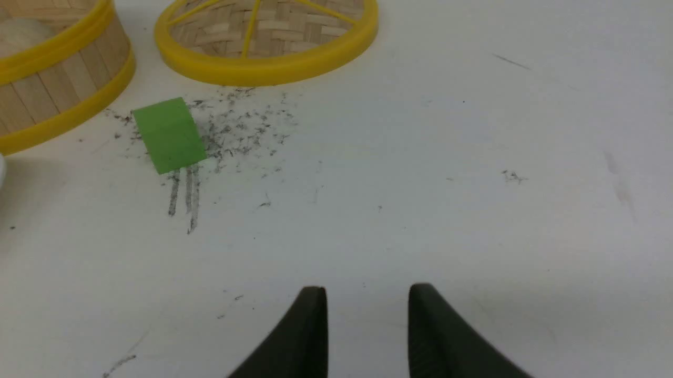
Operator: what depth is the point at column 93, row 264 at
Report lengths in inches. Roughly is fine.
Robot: Roughly 11 inches from the viewpoint.
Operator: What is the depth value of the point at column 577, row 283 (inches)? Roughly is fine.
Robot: 10 inches from the camera.
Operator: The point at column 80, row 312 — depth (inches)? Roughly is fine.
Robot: Maybe 10 inches.
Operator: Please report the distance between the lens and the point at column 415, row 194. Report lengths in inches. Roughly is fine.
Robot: Roughly 12 inches.
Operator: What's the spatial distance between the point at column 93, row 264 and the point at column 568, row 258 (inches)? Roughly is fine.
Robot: Best guess: 11 inches.
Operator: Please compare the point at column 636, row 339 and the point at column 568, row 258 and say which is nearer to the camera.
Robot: The point at column 636, row 339, by the look of it.
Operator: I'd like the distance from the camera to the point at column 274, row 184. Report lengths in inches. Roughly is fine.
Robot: Approximately 13 inches.
